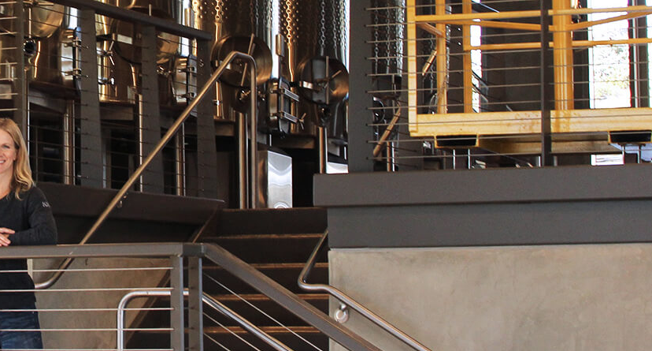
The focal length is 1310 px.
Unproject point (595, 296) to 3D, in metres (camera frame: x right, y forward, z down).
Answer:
(1.19, 6.01, 0.54)

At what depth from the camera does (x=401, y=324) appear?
6.24 m

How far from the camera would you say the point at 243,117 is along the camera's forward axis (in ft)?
34.5

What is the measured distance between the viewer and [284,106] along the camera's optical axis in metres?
11.8

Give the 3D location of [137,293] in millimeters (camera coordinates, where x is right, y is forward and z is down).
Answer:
(-691, 4776, 432)

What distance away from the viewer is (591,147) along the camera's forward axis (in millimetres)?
6608

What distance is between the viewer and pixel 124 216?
7.09 m

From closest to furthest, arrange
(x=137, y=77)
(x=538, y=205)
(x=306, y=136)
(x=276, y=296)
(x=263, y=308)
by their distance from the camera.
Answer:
(x=276, y=296) < (x=538, y=205) < (x=263, y=308) < (x=137, y=77) < (x=306, y=136)

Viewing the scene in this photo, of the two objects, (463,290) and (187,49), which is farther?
(187,49)

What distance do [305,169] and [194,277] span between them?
31.3 ft

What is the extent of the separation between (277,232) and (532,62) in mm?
9281

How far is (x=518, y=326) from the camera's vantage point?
20.0 feet

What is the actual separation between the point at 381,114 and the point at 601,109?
20.6 feet

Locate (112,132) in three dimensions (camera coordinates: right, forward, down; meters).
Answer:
(-1.67, 10.16, -0.34)

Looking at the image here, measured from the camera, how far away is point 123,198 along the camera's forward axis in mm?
7021

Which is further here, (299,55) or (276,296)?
(299,55)

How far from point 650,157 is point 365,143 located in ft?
22.2

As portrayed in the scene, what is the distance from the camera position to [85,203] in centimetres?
670

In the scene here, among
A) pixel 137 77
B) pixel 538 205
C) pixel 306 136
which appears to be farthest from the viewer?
pixel 306 136

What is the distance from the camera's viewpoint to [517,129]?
6.38m

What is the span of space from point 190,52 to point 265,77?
4.27 feet

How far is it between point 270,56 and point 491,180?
5.06m

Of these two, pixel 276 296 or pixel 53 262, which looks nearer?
pixel 276 296
